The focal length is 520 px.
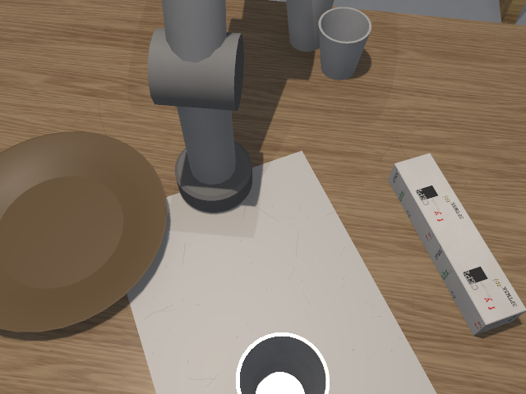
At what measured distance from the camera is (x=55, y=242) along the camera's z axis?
0.586 m

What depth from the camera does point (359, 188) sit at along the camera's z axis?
0.626 m

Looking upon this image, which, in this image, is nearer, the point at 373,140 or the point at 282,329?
the point at 282,329

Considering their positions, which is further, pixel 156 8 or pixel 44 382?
pixel 156 8

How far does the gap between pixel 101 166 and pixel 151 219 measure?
0.343 feet

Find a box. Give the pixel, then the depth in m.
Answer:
[455, 245], 0.546 m

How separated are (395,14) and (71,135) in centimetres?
49.5

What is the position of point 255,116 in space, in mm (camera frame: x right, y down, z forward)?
(-10, -104, 682)

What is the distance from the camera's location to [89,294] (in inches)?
21.49

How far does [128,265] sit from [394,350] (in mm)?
289

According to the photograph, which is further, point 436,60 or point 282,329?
point 436,60

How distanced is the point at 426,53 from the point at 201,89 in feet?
1.387

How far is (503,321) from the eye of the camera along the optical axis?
20.48 inches

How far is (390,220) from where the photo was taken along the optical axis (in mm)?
603

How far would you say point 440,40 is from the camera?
2.470 feet

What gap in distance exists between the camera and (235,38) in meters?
0.443

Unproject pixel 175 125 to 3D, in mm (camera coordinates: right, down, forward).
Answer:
(-113, -93, 676)

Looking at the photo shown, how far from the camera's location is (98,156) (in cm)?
63.4
